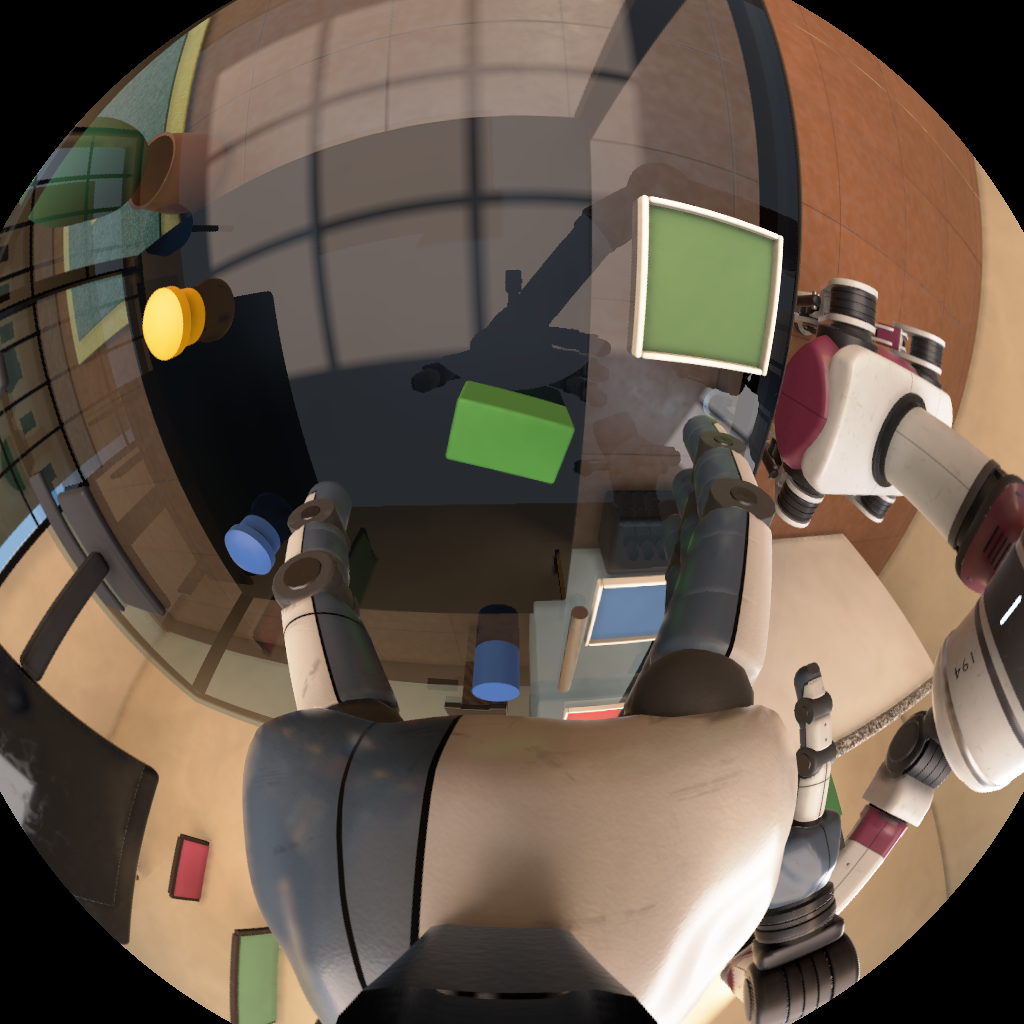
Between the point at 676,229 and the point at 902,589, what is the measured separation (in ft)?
9.063

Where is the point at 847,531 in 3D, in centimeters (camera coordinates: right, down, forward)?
(170.9, 9.9, 120.9)

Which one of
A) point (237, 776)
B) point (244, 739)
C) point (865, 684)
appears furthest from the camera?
point (244, 739)

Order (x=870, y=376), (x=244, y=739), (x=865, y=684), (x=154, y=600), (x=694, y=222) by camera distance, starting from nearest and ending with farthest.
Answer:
1. (x=694, y=222)
2. (x=870, y=376)
3. (x=154, y=600)
4. (x=865, y=684)
5. (x=244, y=739)

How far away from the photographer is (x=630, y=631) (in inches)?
13.26

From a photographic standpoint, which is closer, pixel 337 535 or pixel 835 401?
pixel 337 535

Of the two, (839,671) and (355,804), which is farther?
(839,671)

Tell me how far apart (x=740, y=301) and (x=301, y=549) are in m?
0.252

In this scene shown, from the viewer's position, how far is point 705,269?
145 mm

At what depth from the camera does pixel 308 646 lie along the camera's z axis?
0.217 feet

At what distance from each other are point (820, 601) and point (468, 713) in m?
1.297

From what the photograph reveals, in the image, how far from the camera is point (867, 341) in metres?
0.302

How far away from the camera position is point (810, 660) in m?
0.749

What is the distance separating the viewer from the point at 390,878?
0.016m

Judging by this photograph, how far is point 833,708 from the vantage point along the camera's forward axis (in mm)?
600

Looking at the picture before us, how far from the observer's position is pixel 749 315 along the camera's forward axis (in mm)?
157

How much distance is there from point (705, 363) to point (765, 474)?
46.57 inches

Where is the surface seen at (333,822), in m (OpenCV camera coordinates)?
(-0.017, 0.030, 0.021)

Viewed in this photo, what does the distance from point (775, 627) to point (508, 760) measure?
1.254 m

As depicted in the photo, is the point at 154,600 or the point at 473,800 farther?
the point at 154,600

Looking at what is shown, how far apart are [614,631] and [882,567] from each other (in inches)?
104.50

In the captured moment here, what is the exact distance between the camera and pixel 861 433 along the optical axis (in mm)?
357

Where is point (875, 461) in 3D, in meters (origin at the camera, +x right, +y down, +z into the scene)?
(0.635, -0.088, 0.373)
